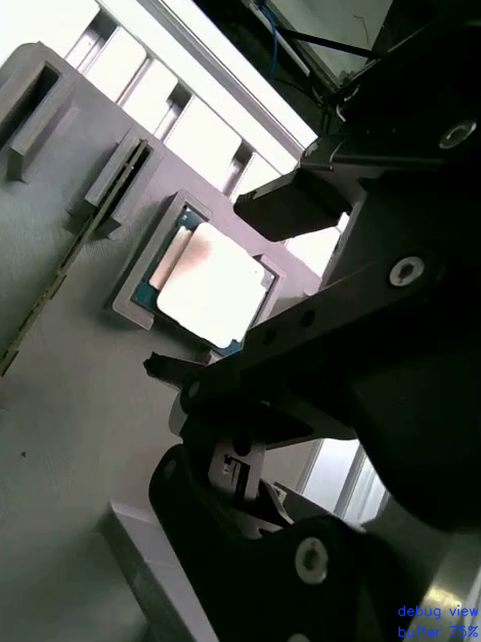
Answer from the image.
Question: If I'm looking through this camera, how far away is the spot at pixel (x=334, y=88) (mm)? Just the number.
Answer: 1170

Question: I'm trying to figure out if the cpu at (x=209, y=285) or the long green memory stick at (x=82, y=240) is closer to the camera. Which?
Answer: long green memory stick

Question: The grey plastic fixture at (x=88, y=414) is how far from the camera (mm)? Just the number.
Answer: 157

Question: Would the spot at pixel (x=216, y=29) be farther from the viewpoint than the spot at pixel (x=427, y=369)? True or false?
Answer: true

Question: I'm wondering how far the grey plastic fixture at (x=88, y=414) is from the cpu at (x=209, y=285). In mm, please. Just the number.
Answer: 70

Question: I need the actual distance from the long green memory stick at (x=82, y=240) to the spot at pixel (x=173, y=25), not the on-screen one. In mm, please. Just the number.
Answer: 120

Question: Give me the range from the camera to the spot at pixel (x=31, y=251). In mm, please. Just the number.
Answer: 145

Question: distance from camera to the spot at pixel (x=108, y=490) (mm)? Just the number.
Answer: 162

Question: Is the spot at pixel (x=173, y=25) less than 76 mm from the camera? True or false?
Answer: false

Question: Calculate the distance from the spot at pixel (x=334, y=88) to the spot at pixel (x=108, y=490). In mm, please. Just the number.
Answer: 1294

